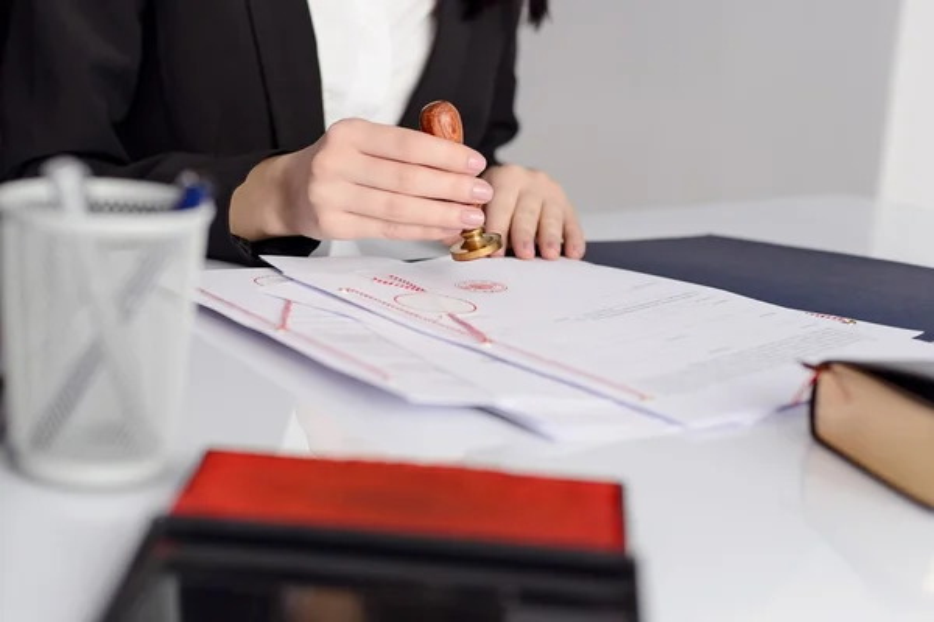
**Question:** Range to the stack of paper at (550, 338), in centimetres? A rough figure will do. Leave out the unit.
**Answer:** 104

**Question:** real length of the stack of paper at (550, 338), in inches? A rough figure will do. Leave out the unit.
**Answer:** 18

